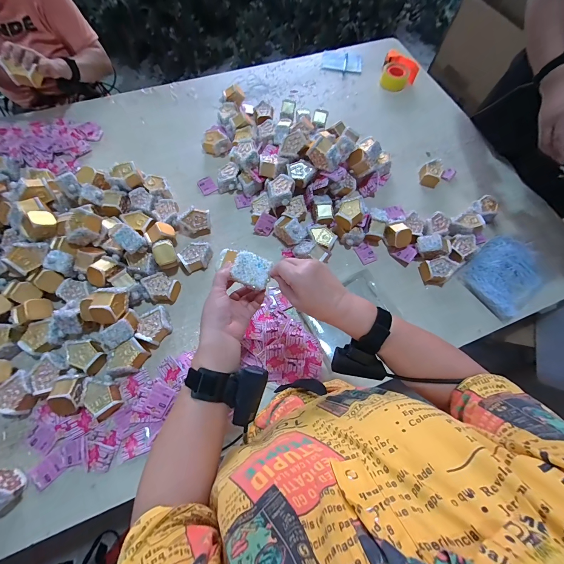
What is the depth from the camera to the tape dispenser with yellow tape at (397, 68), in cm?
102.4
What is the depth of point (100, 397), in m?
0.553
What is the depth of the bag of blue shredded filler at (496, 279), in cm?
74.4
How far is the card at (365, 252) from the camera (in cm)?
76.2
